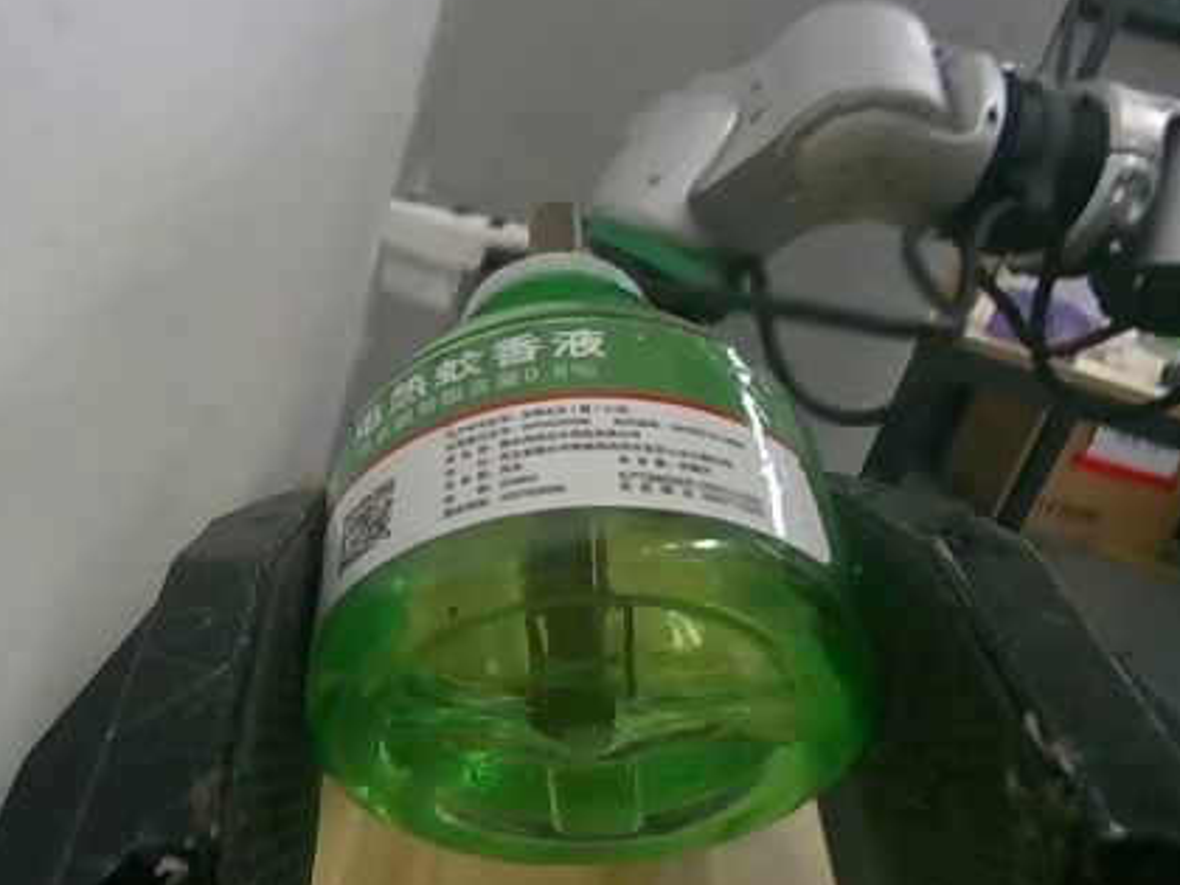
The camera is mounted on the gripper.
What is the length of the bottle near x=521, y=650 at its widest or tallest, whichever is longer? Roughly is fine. Estimated 6 cm.
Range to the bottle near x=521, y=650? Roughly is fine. The depth is 8 cm.
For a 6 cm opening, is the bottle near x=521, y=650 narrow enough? yes
